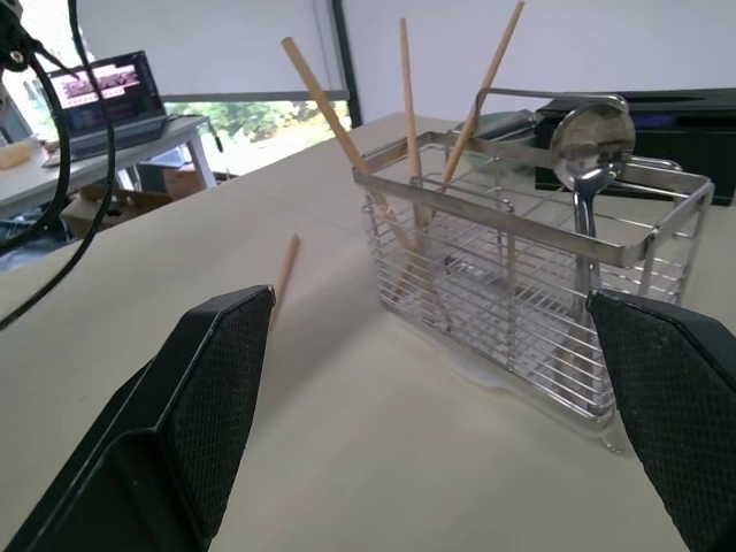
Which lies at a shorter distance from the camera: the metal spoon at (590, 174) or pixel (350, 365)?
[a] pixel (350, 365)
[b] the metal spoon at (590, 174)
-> [b] the metal spoon at (590, 174)
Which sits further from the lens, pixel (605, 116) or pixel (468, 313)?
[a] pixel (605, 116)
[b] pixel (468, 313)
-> [b] pixel (468, 313)
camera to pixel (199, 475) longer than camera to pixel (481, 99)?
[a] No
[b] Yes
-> [a] No
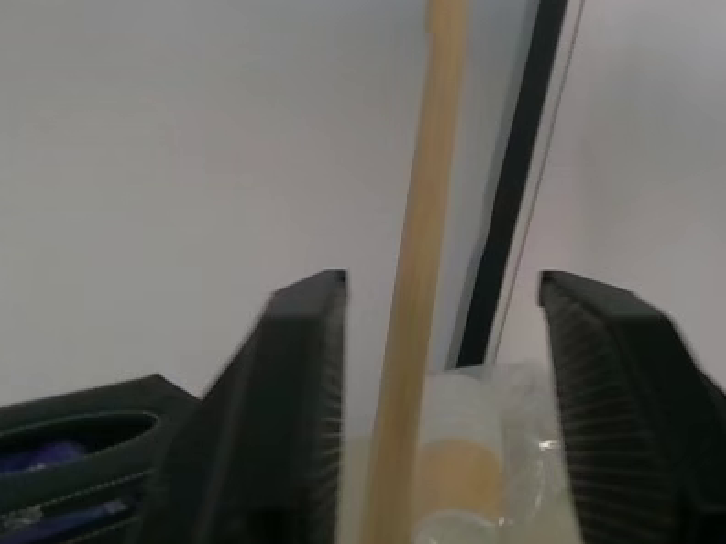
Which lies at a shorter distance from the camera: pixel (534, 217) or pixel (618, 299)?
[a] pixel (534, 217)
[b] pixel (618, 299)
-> [b] pixel (618, 299)
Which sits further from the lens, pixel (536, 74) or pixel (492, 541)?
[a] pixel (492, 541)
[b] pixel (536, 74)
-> [b] pixel (536, 74)
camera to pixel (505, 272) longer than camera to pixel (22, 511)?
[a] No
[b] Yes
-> [b] Yes
